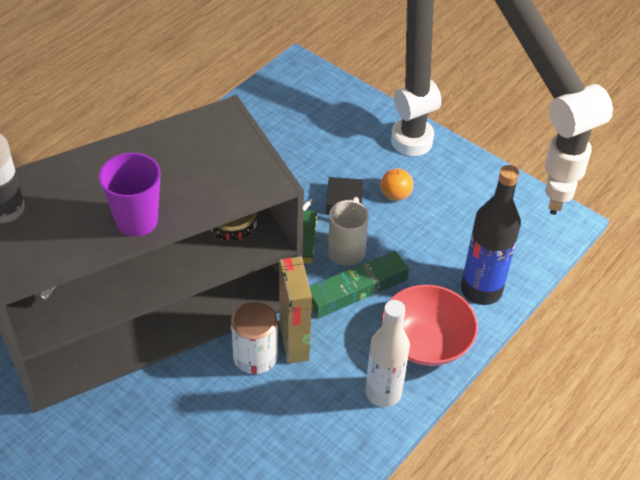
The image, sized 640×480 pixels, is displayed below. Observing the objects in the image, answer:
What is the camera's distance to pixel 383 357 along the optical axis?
5.371 feet

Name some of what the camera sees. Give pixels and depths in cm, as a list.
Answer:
- box (294, 309): 167.5 cm
- cup (132, 181): 157.9 cm

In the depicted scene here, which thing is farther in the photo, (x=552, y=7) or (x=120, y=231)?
(x=552, y=7)

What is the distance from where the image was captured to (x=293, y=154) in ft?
6.920

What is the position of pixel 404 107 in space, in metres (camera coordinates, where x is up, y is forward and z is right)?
(0.253, 2.035, 0.161)

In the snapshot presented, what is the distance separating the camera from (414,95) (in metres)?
2.017

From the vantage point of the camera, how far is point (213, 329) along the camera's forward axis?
1820mm

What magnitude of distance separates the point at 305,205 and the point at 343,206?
127 mm

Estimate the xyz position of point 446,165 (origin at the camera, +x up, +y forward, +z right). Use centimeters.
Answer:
(14.7, 210.2, 25.0)

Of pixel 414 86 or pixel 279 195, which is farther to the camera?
pixel 414 86

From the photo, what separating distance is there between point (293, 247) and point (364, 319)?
0.200 metres

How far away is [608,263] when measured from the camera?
3.102 m

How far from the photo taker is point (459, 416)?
2756mm

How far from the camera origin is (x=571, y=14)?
3849 mm

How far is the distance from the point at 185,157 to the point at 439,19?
231.3 cm

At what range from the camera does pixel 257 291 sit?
1.875 m

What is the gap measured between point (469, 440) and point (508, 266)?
100.6 cm
